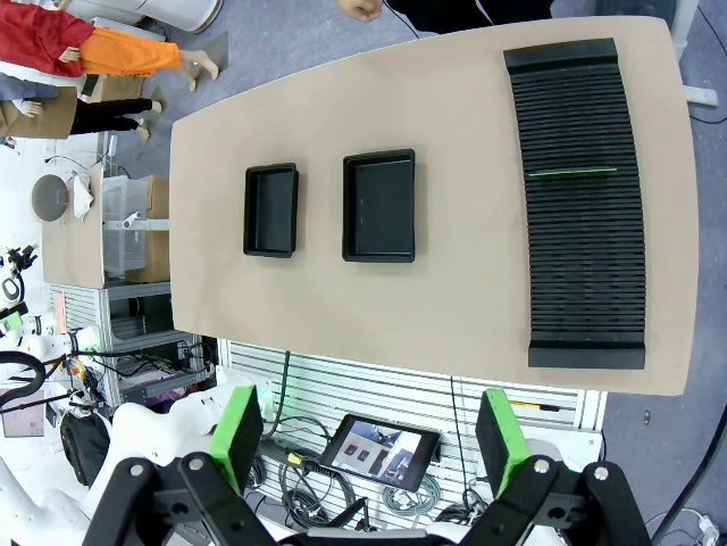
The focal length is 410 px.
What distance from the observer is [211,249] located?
3.153 ft

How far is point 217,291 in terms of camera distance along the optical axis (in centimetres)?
96.2

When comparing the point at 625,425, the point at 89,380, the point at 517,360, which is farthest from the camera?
the point at 89,380

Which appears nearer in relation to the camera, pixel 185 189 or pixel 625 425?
pixel 185 189

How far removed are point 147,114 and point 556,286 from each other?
3.025m

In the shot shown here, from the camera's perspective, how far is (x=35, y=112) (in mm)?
1697

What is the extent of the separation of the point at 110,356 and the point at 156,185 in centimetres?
92.7

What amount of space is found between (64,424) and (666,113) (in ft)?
8.128

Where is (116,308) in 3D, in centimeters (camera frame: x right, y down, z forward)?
(-160.0, 16.3, 229.8)

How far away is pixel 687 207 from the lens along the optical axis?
1.488 feet

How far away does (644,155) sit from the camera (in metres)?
0.481

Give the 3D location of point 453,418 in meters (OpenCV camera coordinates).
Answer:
(0.192, 0.285, 0.818)

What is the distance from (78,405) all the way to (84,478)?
391 millimetres

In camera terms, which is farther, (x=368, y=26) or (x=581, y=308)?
(x=368, y=26)

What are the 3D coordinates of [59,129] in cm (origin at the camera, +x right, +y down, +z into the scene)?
(-191.0, -97.0, 191.3)

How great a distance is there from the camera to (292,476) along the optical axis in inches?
41.88

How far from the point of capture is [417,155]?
2.201 ft

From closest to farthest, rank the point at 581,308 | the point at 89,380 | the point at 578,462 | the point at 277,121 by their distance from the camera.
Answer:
the point at 581,308 → the point at 578,462 → the point at 277,121 → the point at 89,380

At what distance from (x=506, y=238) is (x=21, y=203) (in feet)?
11.556

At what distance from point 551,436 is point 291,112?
846 millimetres

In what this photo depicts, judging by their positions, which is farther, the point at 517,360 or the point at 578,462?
the point at 578,462

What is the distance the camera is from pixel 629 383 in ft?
1.698

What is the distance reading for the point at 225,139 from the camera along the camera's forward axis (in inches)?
35.76
